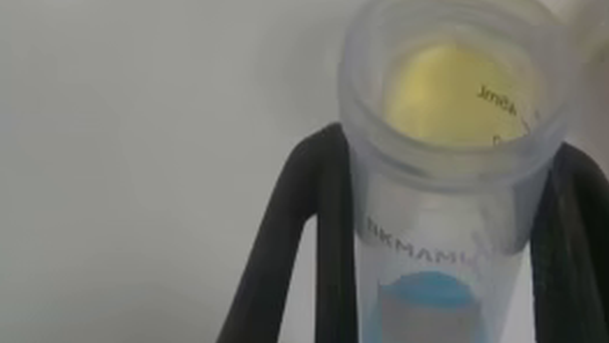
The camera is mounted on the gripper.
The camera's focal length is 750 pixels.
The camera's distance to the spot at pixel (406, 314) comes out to 4.9 in.
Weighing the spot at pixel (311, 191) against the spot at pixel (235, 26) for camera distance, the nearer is the spot at pixel (311, 191).
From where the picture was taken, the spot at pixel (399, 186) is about 4.2 in away.
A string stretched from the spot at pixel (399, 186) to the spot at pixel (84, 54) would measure 9.8 in.
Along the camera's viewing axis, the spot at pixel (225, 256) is 11.3 in out.
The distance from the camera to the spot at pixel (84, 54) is 12.8 in.
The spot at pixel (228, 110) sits 12.4 in from the camera.
